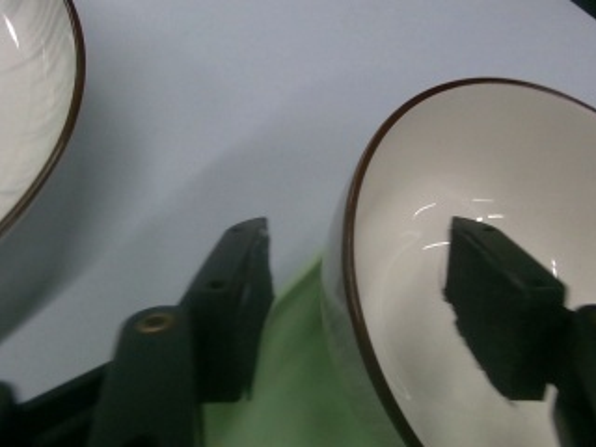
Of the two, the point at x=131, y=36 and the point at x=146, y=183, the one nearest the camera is the point at x=146, y=183.
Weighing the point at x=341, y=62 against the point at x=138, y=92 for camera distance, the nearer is the point at x=138, y=92.
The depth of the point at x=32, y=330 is 11.7 cm.
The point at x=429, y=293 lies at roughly 14.6 cm from the camera.
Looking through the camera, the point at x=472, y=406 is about 13.3 cm away.
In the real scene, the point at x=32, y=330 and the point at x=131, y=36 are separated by 11.8 cm, point to point.
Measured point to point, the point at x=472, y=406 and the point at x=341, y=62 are 15.4 cm apart.
